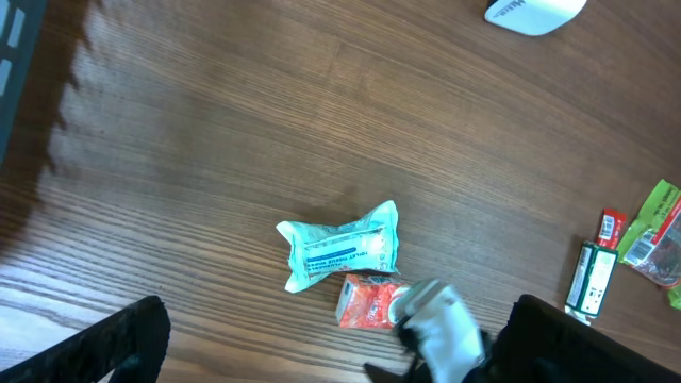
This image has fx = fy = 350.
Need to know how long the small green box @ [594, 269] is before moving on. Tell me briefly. Looks like 95mm.
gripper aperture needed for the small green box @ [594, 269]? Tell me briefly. Probably around 45mm.
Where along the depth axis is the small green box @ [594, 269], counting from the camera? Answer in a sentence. I'd say 461mm.
